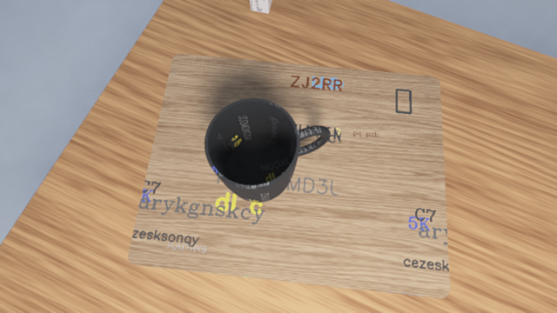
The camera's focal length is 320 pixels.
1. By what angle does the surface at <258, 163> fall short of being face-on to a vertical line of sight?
0°
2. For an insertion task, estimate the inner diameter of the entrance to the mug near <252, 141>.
8.1 cm
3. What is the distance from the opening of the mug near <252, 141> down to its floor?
9.4 cm
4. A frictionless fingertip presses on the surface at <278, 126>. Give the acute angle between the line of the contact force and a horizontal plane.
1°
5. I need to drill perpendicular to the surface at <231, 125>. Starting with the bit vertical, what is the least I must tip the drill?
89°
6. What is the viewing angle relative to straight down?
17°
